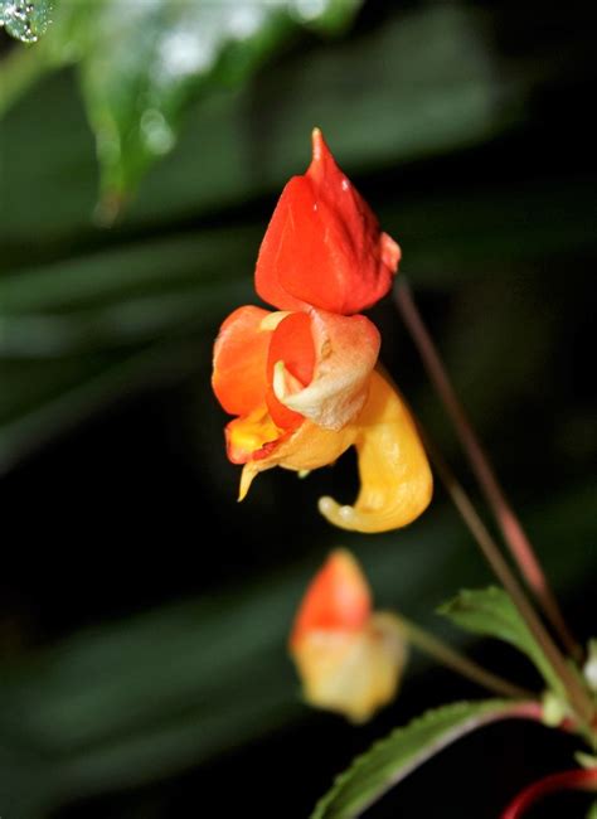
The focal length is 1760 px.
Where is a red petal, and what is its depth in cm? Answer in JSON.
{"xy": [324, 245], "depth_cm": 12.4}
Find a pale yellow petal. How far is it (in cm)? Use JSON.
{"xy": [384, 466], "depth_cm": 13.2}
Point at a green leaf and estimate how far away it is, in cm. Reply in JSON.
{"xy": [499, 625], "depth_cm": 14.8}
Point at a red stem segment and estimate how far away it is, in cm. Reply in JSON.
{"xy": [485, 470], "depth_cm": 15.2}
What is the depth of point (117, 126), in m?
0.18
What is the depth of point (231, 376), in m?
0.13
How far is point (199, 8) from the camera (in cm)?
19.0
